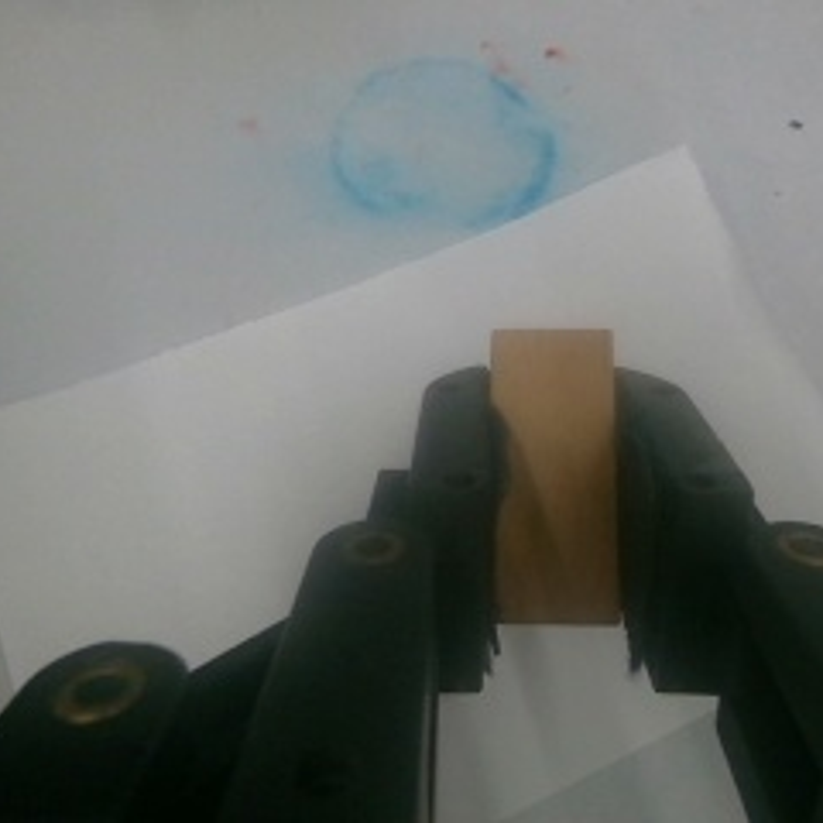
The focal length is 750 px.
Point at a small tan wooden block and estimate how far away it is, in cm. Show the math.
Location: (553, 385)
Endpoints: (550, 329), (560, 623)
Apparent size = sqrt((560 - 550)^2 + (623 - 329)^2) = 294 px
Real size ≈ 3.9 cm
Distance from the camera = focal length * real size / apparent size = 750 * 3.9 / 294 = 9.9 cm
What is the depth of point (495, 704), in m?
0.124
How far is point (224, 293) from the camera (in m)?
0.147
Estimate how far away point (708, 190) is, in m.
0.161
